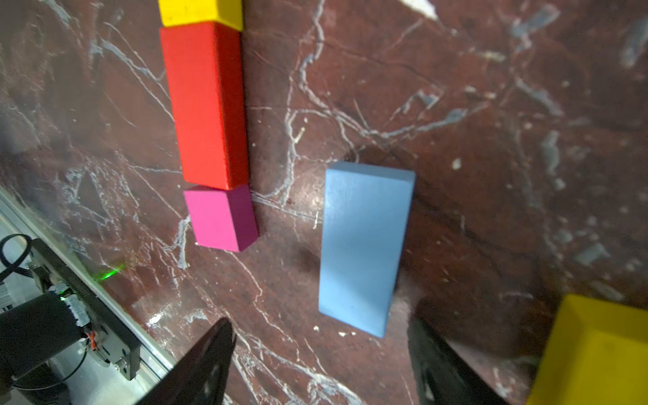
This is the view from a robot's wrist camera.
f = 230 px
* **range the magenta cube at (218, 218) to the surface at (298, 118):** 5.8 centimetres
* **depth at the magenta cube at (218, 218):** 11.0 centimetres
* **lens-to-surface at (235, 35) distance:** 9.1 centimetres
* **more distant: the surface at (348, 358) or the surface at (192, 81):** the surface at (348, 358)
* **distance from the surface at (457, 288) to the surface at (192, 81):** 12.9 centimetres
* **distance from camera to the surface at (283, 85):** 9.2 centimetres
